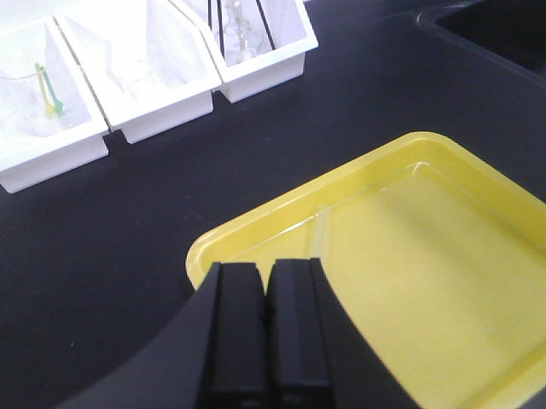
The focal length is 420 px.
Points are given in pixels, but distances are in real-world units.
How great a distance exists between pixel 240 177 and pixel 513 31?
558mm

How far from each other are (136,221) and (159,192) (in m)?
0.049

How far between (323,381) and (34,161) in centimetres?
53.4

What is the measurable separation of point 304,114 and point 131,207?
0.879 ft

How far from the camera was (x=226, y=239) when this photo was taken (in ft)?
1.396

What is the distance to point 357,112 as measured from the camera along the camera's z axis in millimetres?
587

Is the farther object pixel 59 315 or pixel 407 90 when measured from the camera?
pixel 407 90

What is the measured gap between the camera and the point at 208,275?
0.358 ft

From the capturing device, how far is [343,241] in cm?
44.2

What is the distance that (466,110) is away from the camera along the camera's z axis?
1.865 ft

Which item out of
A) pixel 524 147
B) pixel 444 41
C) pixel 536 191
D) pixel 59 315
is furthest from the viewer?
pixel 444 41

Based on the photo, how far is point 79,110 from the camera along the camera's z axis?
550 mm

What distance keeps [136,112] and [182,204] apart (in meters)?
0.135

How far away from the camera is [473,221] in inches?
17.47

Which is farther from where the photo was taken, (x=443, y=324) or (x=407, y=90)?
(x=407, y=90)

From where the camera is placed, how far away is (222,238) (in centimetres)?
42.2

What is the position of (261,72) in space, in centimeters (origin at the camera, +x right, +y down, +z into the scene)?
(-0.4, -16.6, 61.0)

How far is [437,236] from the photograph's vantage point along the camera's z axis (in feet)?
1.430

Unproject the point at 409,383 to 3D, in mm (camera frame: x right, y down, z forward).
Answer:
(117, 160, 341)

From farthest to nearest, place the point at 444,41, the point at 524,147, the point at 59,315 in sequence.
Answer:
the point at 444,41
the point at 524,147
the point at 59,315

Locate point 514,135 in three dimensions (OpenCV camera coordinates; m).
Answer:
(0.313, -0.064, 0.527)

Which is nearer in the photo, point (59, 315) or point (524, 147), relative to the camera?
point (59, 315)

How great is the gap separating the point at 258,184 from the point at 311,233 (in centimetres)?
9.9
